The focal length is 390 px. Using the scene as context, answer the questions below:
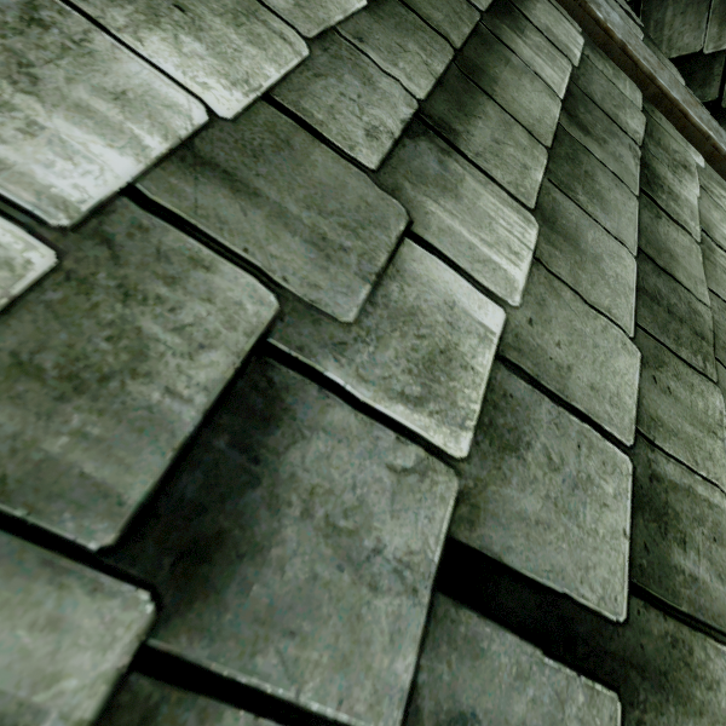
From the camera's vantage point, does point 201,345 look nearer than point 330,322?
Yes

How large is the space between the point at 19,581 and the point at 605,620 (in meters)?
1.70

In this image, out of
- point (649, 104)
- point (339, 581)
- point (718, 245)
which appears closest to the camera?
point (339, 581)

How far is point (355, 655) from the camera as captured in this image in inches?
37.3

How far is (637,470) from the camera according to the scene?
1698 millimetres

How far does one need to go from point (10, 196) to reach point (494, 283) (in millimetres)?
1629

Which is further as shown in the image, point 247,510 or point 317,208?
point 317,208

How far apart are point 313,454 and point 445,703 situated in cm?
75

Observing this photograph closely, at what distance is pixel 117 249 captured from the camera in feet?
3.51

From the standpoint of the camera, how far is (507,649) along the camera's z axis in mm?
1129

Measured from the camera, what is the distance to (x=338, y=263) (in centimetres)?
137

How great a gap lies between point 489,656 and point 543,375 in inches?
41.5

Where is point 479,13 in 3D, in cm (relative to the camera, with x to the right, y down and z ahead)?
(79, -236, 267)

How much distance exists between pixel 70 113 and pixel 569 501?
6.76ft

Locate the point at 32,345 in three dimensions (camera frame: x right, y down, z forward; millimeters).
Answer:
(-758, -39, 907)

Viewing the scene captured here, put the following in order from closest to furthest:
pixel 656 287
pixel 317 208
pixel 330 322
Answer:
pixel 330 322 < pixel 317 208 < pixel 656 287

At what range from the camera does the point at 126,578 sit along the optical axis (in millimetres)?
811

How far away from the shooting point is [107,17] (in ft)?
4.30

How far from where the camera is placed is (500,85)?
7.99ft

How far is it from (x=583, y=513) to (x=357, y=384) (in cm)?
104

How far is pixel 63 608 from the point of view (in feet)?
2.49

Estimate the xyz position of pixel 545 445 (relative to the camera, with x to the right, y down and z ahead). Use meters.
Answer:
(0.72, 0.33, 1.50)

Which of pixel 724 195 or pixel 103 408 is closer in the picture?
pixel 103 408
